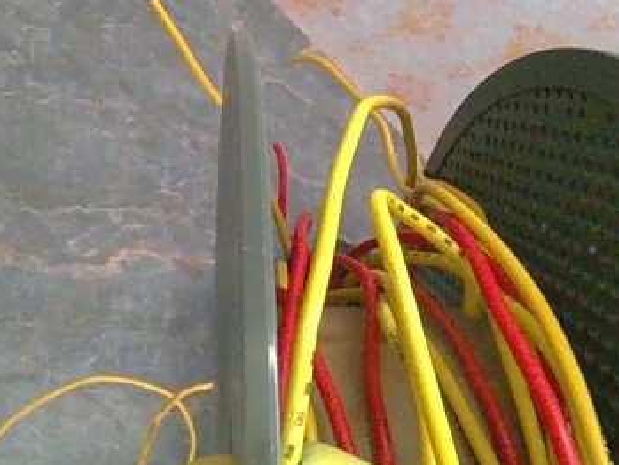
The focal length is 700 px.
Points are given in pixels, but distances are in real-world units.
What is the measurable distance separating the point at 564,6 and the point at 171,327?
1.261ft

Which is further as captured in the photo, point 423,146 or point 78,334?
point 423,146

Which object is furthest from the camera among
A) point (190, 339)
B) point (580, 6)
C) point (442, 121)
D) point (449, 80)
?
point (442, 121)

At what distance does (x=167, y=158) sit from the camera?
1.584 feet

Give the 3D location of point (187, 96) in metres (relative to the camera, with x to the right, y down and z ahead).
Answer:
(-0.090, -0.099, 0.504)

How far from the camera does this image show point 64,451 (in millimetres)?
395

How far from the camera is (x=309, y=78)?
24.23 inches

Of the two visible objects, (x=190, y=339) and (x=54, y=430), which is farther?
(x=190, y=339)

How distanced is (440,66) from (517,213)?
1.632 feet

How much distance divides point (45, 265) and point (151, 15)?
20.0cm

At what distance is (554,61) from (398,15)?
1.544ft

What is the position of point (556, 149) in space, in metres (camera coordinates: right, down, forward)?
(0.050, -0.017, 0.145)

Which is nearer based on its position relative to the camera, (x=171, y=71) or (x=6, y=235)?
(x=6, y=235)

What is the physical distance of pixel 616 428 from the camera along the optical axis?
132 mm

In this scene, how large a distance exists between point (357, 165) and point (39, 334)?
1.137 feet

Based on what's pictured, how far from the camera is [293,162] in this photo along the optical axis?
23.00 inches

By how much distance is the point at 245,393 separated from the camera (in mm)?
65

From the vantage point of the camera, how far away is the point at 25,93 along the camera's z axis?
407 mm

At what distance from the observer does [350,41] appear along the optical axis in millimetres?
625

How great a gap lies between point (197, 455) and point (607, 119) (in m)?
0.396

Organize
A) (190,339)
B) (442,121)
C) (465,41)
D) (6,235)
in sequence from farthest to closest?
1. (442,121)
2. (465,41)
3. (190,339)
4. (6,235)

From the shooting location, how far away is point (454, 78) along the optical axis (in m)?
0.641

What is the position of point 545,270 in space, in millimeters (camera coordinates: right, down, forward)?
(50, 8, 151)
